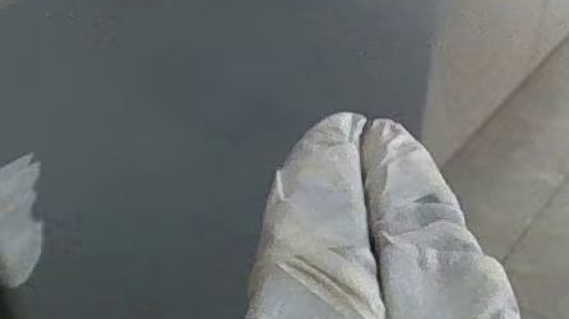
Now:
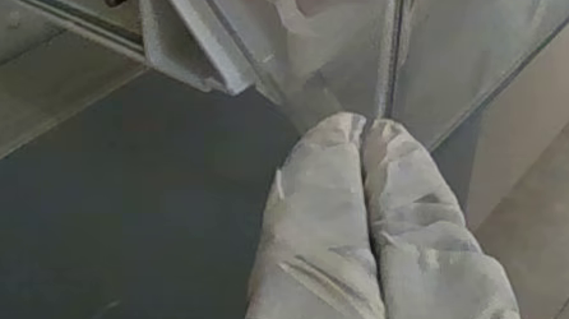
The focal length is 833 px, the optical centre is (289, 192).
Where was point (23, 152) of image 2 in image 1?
out of view
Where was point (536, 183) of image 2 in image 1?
[498, 133]
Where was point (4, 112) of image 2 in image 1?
out of view
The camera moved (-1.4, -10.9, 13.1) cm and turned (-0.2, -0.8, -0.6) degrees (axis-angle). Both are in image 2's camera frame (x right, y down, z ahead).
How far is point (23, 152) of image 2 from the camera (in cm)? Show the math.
Match in image 1: out of view, so can't triangulate
Depth by eye ~ 36.0 cm
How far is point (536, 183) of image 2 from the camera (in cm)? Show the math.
Match in image 1: (498, 133)
Lens distortion: small
With the camera's turn undone = (498, 133) rotated by (0.2, 0.8, 0.6) degrees = (511, 132)
Parallax in y = 132 - 183 = -51 px
Pixels from centre = 132 - 192 = -60 px
Depth = (focal length * move down - pixels from centre * move ahead) / parallax = (833 * (-10.9) - (-60) * 13.1) / (-51) = (-9079.7 - (-786)) / (-51) = -8293.7 / (-51) = 162.6 cm
